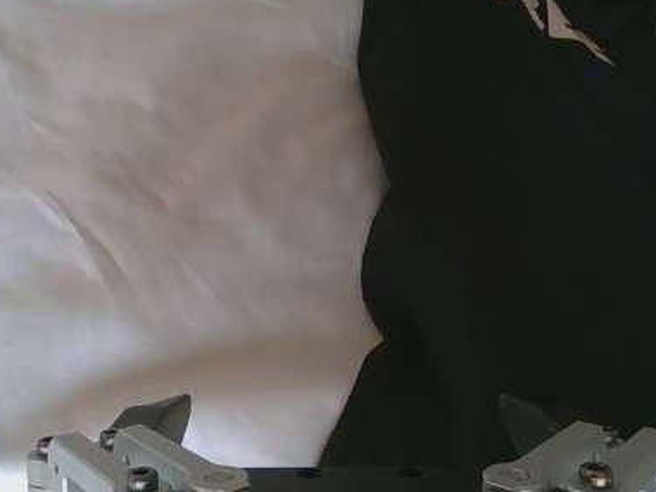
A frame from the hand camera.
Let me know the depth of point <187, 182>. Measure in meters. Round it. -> 0.28 meters.
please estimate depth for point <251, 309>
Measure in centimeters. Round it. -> 26 centimeters.
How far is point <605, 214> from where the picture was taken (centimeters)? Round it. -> 44 centimeters.
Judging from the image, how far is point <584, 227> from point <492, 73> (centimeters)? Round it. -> 12 centimeters.
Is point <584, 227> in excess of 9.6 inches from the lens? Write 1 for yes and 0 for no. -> 1
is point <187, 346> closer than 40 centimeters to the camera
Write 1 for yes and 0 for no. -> 1
